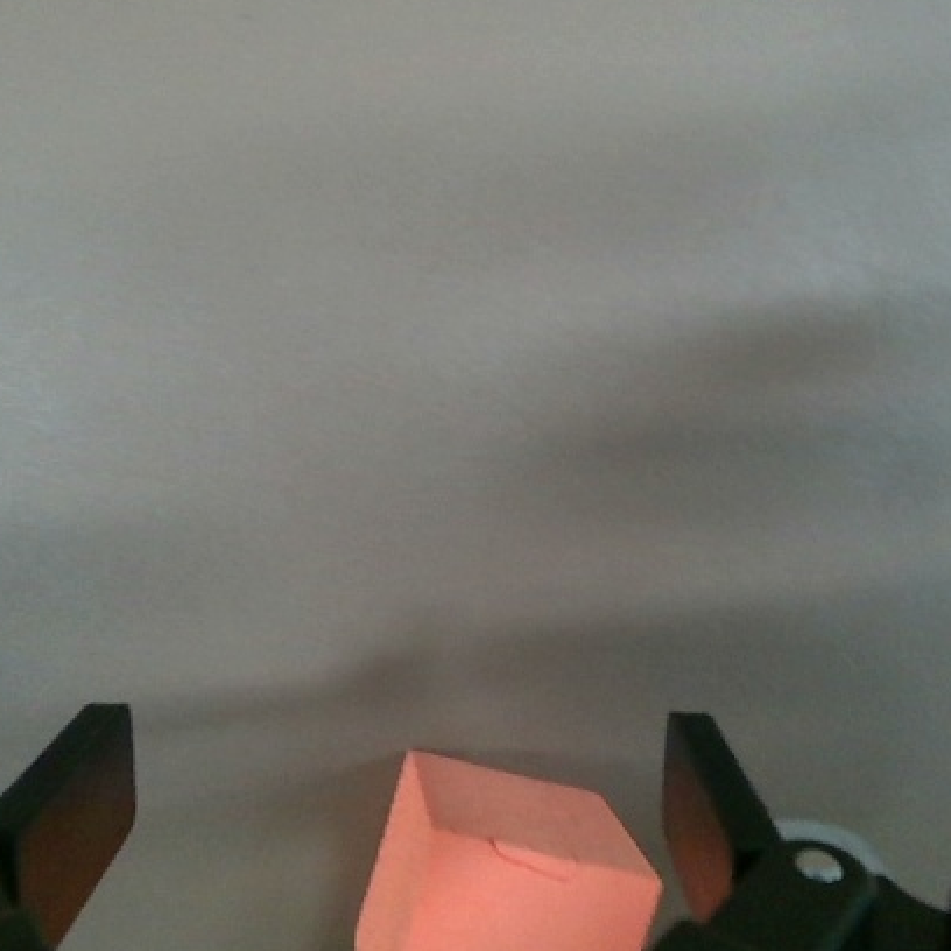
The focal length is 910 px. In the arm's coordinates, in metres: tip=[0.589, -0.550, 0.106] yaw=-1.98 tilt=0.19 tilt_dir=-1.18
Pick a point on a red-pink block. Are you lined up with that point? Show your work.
Red-pink block: pixel (509, 872)
Spot straight below the gripper: (377, 647)
Error right in the image ≈ 0.029 m
Error up in the image ≈ -0.043 m
Image right, in the arm's axes = (cos(yaw), sin(yaw)) = (cos(-1.98), sin(-1.98)) = (-0.398, -0.917)
Image up, in the arm's axes = (-sin(yaw), cos(yaw)) = (0.917, -0.398)
Move = error right × image right + error up × image up = 0.029 × (-0.398, -0.917) + (-0.043) × (0.917, -0.398) = (-0.051, -0.009) m
Goal = tip + move = (0.589, -0.550) + (-0.051, -0.009) = (0.538, -0.559) m
Distance to move = √((-0.051)² + (-0.009)²) = 0.052 m
Lined up (within 0.02 m)? 0.052 ≥ 0.02, so no
